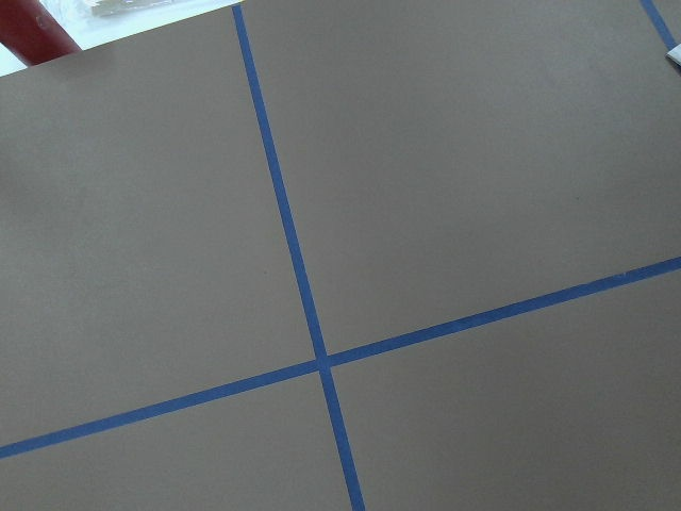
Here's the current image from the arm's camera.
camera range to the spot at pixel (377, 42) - 50.9 cm.
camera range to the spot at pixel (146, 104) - 51.7 cm.
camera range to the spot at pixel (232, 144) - 49.4 cm.
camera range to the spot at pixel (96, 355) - 45.1 cm.
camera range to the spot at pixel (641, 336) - 40.7 cm.
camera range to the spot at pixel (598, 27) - 48.8 cm.
